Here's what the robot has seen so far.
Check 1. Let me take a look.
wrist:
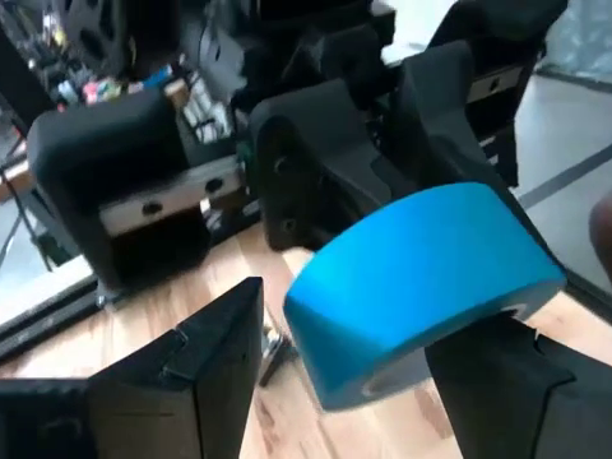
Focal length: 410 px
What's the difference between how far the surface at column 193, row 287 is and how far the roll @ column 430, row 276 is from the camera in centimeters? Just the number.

46.5

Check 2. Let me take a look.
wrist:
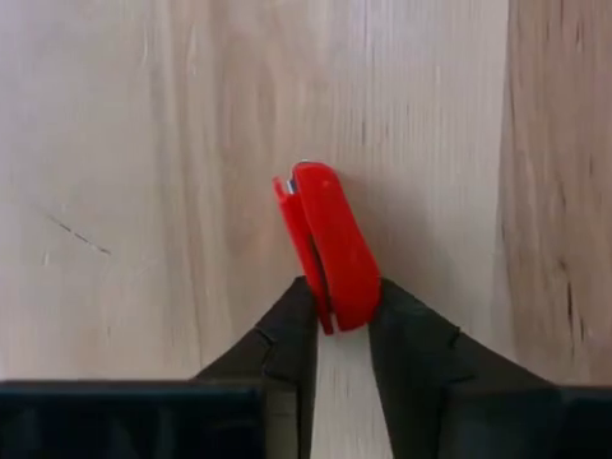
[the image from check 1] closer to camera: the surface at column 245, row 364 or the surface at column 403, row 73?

surface at column 245, row 364

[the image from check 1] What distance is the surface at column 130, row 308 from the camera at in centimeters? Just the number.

56.3

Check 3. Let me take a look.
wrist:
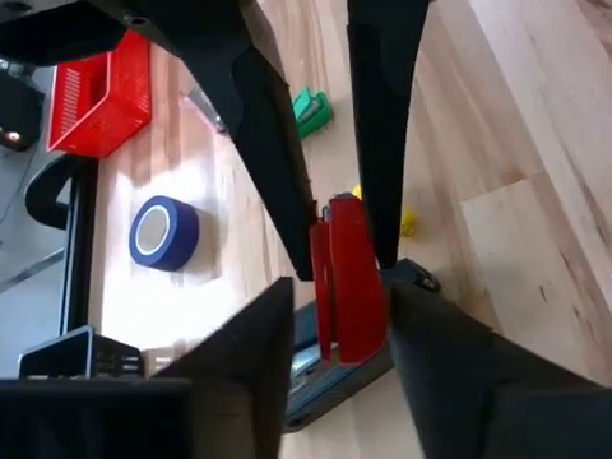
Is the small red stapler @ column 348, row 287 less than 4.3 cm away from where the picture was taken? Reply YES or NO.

NO

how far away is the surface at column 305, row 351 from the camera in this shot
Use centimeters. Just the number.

22.8

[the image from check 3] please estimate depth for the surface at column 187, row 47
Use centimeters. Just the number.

8.4

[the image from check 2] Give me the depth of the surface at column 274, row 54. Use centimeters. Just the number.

9.5

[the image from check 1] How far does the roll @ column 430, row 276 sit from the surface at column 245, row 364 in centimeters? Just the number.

4.1

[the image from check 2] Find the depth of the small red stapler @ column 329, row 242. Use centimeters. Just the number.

8.9

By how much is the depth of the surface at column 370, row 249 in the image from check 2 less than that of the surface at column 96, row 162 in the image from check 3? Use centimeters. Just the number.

38.0

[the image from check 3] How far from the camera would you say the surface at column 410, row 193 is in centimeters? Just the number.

24.4

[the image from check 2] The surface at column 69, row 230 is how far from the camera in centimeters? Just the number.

10.1

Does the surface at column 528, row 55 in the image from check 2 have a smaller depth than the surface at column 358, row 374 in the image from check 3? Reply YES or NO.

YES

